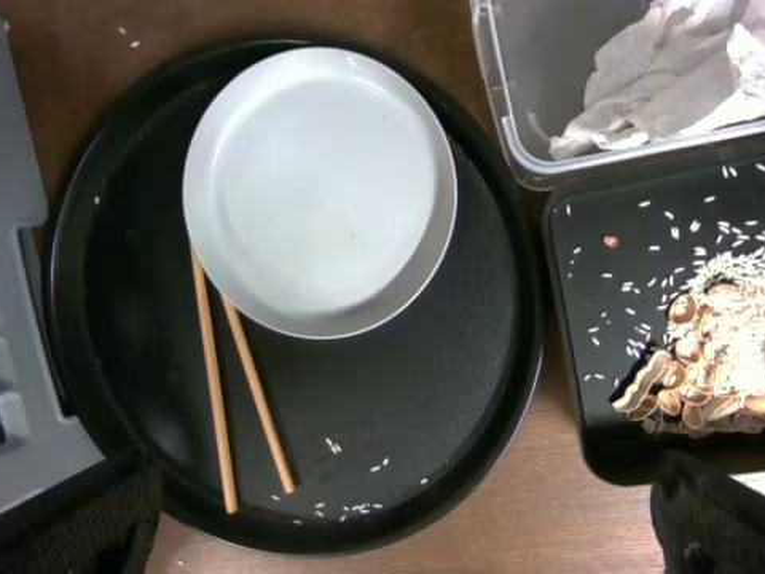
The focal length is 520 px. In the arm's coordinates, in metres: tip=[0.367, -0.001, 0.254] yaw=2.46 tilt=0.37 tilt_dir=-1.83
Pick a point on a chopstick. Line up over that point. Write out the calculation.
Chopstick: at (196, 265)
Where the gripper would land: (466, 302)
Error right in the picture ≈ -0.196 m
Error up in the picture ≈ 0.023 m
Picture right, in the arm's axes = (cos(yaw), sin(yaw)) = (cos(2.46), sin(2.46)) = (-0.777, 0.630)
Picture up, in the arm's axes = (-sin(yaw), cos(yaw)) = (-0.630, -0.777)
Move = error right * picture right + error up * picture up = -0.196 * (-0.777, 0.630) + 0.023 * (-0.630, -0.777) = (0.138, -0.141) m
Target = tip + move = (0.367, -0.001) + (0.138, -0.141) = (0.505, -0.142) m
Length of the move = sqrt(0.138^2 + (-0.141)^2) = 0.197 m
Lined up already (within 0.02 m)? 0.197 >= 0.02, so no
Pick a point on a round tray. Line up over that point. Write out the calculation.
Round tray: at (413, 391)
Where the gripper would land: (466, 302)
Error right in the picture ≈ -0.035 m
Error up in the picture ≈ -0.063 m
Picture right, in the arm's axes = (cos(yaw), sin(yaw)) = (cos(2.46), sin(2.46)) = (-0.777, 0.630)
Picture up, in the arm's axes = (-sin(yaw), cos(yaw)) = (-0.630, -0.777)
Move = error right * picture right + error up * picture up = -0.035 * (-0.777, 0.630) + (-0.063) * (-0.630, -0.777) = (0.067, 0.027) m
Target = tip + move = (0.367, -0.001) + (0.067, 0.027) = (0.434, 0.026) m
Length of the move = sqrt(0.067^2 + 0.027^2) = 0.072 m
Lined up already (within 0.02 m)? 0.072 >= 0.02, so no
